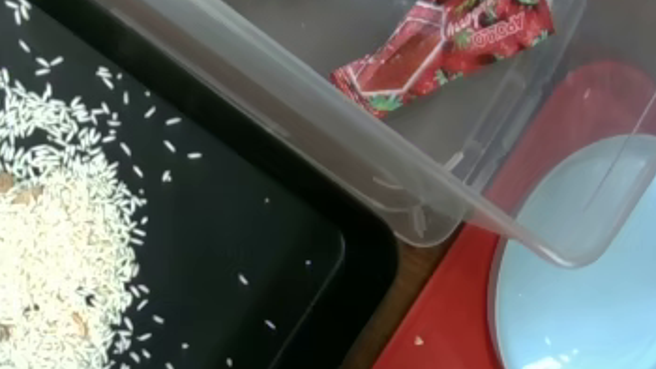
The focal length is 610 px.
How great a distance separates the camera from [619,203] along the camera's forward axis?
265mm

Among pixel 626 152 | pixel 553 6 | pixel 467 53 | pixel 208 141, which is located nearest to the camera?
pixel 626 152

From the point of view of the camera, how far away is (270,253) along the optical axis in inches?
12.34

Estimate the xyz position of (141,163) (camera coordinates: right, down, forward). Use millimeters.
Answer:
(-90, -10, 285)

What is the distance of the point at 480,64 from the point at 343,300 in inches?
5.60

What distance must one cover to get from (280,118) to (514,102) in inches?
5.42

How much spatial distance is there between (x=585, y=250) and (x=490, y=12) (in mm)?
142

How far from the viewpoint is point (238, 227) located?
306mm

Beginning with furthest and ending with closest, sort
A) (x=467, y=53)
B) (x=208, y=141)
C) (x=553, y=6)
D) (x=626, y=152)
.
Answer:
(x=553, y=6) > (x=467, y=53) > (x=208, y=141) > (x=626, y=152)

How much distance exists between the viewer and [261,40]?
0.682ft

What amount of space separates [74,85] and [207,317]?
0.131 m

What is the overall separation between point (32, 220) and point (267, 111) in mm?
125

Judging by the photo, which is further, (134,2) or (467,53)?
(467,53)

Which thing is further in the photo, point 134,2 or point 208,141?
point 208,141

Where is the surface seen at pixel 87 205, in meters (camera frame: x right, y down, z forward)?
(-0.114, 0.010, 0.275)

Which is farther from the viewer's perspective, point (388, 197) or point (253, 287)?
point (388, 197)

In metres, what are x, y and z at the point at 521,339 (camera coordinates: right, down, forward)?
(0.113, 0.093, 0.375)

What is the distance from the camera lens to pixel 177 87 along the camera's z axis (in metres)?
0.276

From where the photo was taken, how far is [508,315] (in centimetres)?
37.0

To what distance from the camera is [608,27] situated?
0.340m

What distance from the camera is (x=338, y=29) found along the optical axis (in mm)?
321

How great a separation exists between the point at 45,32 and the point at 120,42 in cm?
3.6

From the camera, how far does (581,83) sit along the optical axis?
33.4cm
